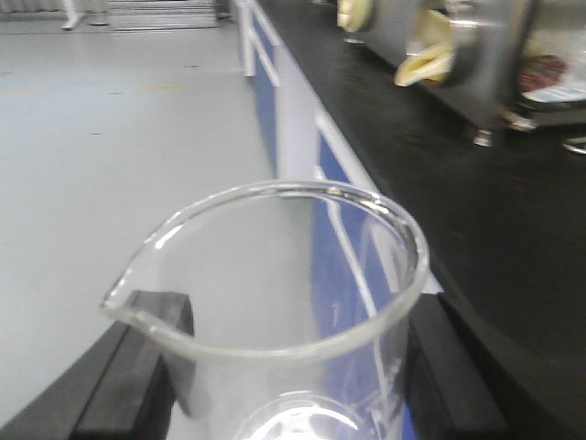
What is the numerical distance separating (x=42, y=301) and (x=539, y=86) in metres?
1.49

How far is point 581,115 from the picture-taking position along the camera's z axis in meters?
0.70

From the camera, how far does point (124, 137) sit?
2453 mm

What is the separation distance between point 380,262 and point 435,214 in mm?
459

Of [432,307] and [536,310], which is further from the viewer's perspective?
[536,310]

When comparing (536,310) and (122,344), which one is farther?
(536,310)

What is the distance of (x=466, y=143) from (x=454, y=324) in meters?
0.68

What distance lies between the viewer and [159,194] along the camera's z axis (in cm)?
199.3

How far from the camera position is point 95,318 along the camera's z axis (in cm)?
139.8

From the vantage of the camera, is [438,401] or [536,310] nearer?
[438,401]

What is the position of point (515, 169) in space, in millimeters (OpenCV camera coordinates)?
(321, -51, 653)

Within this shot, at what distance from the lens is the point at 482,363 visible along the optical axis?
0.09m

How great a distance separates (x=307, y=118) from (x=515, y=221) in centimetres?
125.8

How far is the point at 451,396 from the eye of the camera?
80 millimetres

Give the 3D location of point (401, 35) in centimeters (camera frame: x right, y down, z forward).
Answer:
(21.1, -32.7, 87.8)

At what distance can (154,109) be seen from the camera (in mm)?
2785

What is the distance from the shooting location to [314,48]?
3.878 feet
